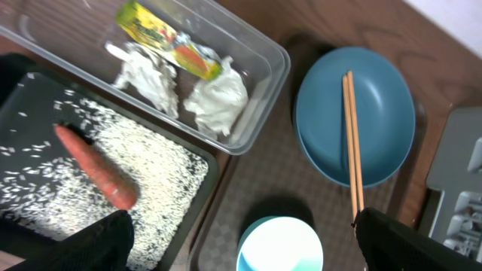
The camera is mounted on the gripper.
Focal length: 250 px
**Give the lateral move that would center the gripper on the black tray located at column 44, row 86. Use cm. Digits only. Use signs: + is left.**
24.1

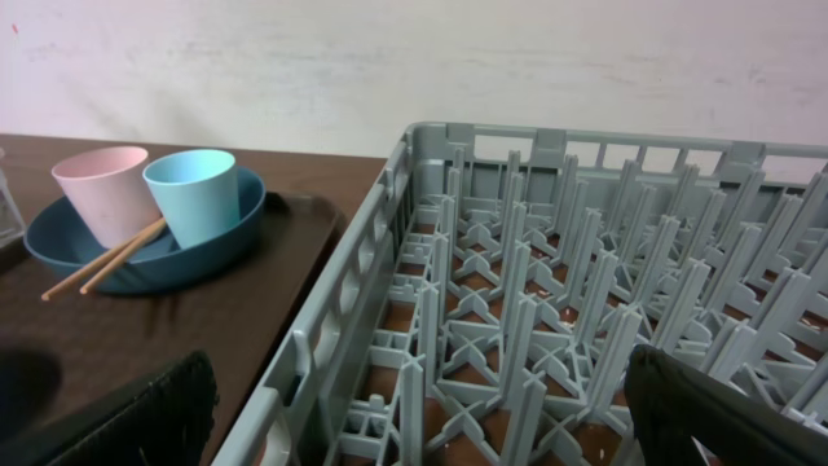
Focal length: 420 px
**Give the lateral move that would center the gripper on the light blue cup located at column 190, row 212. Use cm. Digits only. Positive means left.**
19.4

